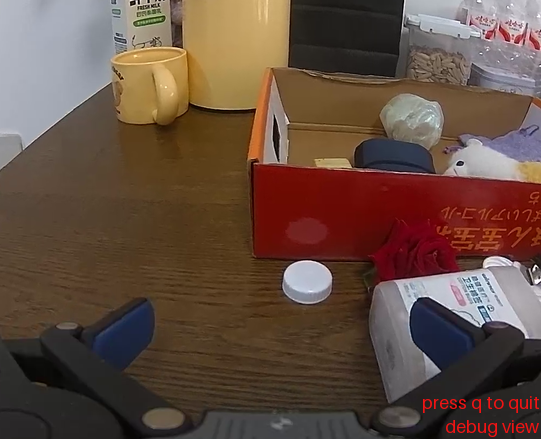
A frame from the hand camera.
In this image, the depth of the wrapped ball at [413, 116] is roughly 36.4 cm.
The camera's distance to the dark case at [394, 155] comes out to 32.9 cm.
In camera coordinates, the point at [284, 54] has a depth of 48.4 cm.
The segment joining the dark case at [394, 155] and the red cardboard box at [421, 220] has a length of 10.9 cm.
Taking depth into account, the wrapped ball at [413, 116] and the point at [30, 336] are 36.6 cm apart.
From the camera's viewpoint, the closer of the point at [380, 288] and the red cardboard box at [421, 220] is the point at [380, 288].
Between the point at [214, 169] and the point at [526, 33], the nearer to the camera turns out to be the point at [214, 169].
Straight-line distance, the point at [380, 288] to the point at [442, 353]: 8.1 cm.
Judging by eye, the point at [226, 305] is 23.0 cm from the camera.
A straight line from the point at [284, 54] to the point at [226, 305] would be 36.7 cm long.
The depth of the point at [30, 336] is 20.0 cm.
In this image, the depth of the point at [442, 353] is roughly 10.9 cm.
